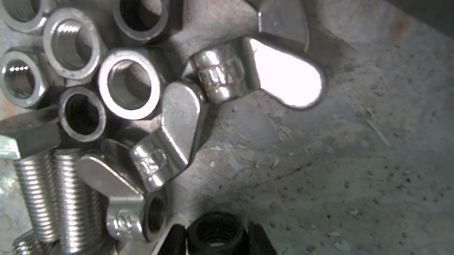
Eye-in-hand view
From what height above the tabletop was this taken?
3.5 inches

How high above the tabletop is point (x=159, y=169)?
0.7 inches

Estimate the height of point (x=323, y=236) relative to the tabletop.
0.0 inches

